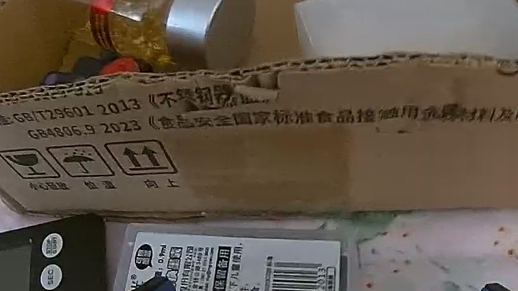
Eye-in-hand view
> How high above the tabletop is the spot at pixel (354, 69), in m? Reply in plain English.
It's 0.078 m up.
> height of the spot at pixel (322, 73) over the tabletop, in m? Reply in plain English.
It's 0.078 m up.
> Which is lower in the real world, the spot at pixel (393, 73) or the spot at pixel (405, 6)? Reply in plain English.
The spot at pixel (405, 6) is lower.
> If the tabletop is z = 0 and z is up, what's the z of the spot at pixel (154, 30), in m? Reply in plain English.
It's 0.047 m up.
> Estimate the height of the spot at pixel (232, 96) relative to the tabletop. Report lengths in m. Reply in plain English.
Its height is 0.070 m.
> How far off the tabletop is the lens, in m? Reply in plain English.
It's 0.158 m up.
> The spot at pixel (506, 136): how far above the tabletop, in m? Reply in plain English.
Its height is 0.053 m.
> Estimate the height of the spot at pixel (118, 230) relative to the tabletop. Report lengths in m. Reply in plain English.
Its height is 0.000 m.
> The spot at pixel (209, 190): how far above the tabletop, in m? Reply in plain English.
Its height is 0.023 m.
